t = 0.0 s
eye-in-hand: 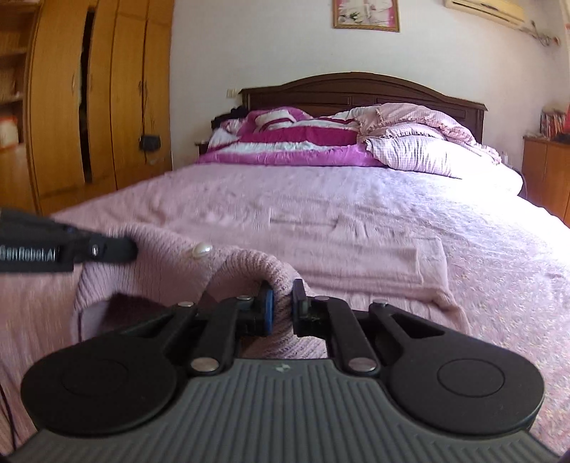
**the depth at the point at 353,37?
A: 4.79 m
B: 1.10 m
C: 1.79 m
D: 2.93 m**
C

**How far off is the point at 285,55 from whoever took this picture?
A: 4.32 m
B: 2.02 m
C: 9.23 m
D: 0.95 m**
B

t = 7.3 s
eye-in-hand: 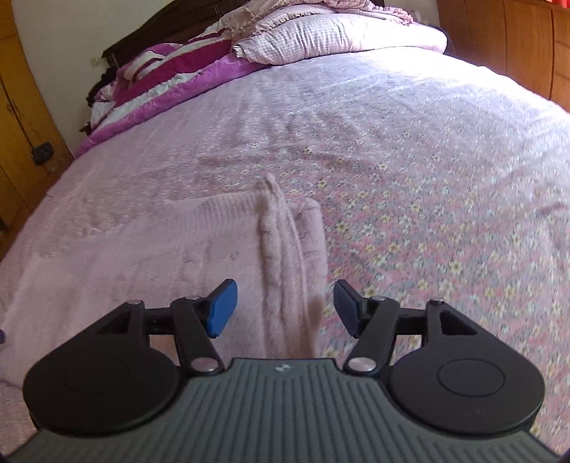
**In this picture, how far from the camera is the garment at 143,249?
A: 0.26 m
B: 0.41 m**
A

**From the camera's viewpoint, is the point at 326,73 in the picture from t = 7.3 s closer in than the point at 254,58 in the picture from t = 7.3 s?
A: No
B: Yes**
B

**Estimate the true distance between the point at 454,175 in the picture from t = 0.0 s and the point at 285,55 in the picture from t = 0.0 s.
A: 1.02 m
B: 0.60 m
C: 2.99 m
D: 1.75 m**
D

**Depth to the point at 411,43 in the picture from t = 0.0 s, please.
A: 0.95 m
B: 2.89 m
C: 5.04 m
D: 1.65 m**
D

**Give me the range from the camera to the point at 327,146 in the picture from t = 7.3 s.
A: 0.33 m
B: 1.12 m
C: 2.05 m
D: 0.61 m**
A

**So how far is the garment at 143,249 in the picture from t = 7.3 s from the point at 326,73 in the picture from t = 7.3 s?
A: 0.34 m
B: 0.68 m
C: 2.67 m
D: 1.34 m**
B

